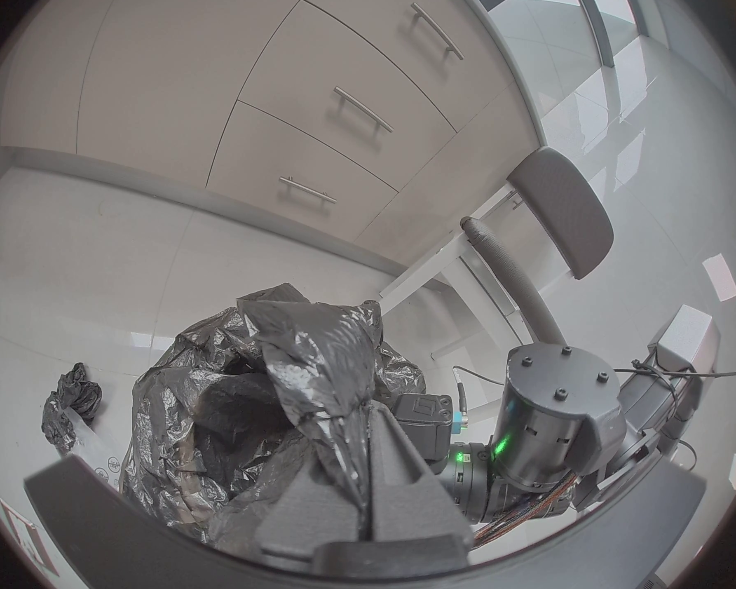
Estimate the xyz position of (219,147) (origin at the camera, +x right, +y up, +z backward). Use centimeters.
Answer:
(-31.0, 30.8, -33.0)

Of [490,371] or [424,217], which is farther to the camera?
[490,371]

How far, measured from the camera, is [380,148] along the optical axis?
0.44 m

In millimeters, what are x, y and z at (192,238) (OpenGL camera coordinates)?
(-436, 139, -424)

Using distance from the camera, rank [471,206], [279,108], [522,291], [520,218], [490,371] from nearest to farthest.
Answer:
1. [522,291]
2. [279,108]
3. [471,206]
4. [520,218]
5. [490,371]

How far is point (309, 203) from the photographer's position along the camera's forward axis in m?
0.52

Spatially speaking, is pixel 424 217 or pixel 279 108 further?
pixel 424 217

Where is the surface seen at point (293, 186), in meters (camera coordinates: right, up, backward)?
(-0.174, 0.254, -0.448)

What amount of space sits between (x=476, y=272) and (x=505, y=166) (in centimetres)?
51.0

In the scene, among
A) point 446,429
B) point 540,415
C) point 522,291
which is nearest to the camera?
point 540,415

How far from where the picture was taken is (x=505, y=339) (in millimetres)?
327

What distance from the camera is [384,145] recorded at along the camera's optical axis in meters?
0.44

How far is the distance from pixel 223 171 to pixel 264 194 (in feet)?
0.38

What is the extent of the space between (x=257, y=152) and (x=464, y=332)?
119.4 centimetres

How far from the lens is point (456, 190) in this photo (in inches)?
23.45

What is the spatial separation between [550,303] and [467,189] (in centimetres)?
69.0

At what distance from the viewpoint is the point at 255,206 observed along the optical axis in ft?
1.57

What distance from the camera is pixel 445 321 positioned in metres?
1.09

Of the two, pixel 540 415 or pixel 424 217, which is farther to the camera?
pixel 424 217

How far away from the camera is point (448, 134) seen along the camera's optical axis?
0.43 metres

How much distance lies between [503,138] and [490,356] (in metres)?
0.97

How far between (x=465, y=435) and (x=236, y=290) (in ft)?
3.07

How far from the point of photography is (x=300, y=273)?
24.37 inches
